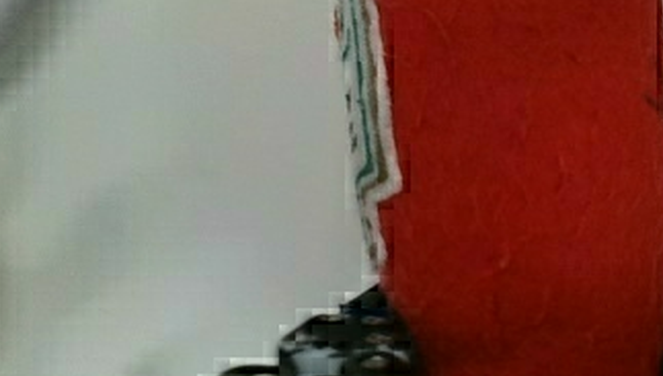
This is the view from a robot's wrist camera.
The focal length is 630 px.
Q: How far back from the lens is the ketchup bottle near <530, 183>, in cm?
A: about 12cm
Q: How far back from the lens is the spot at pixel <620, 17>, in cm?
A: about 12cm
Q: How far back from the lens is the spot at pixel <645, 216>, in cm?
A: about 12cm
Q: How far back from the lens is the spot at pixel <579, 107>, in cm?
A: about 12cm
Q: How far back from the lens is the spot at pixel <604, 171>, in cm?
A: about 12cm
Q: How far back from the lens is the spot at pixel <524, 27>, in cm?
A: about 12cm
